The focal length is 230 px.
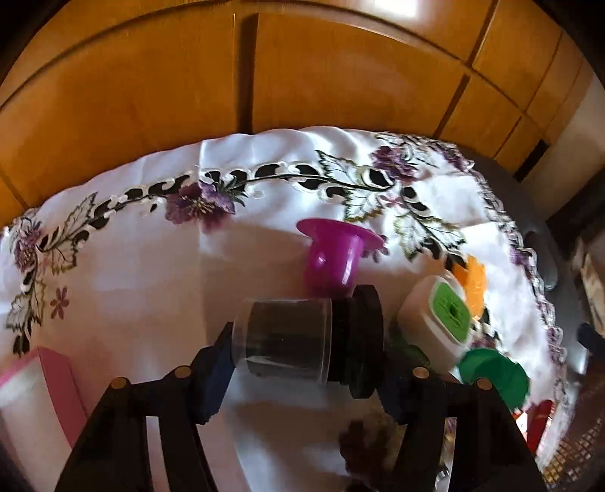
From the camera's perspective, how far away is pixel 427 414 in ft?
0.169

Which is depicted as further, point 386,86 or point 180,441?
point 386,86

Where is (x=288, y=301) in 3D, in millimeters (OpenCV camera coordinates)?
(-6, 17, 107)

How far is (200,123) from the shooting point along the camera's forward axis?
0.231 metres

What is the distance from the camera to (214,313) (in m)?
0.130

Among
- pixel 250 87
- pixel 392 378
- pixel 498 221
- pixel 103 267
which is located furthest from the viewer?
pixel 498 221

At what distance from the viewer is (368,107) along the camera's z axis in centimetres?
28.5

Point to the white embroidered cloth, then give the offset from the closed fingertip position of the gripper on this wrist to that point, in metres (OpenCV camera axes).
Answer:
[151, 273], offset (-0.101, -0.029, 0.005)

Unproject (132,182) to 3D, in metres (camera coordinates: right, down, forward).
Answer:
(-0.161, -0.078, 0.170)

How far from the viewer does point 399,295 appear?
0.159m

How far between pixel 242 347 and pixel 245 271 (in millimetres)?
63

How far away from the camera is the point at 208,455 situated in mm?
89

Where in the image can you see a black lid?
(365,342)

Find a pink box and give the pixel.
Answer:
[42, 394]

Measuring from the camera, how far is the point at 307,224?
13.5 cm

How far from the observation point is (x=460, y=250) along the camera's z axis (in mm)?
193

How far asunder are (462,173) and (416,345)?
0.302 meters

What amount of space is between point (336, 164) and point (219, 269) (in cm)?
15.2

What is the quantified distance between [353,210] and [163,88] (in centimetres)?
24.8

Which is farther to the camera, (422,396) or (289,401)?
(289,401)
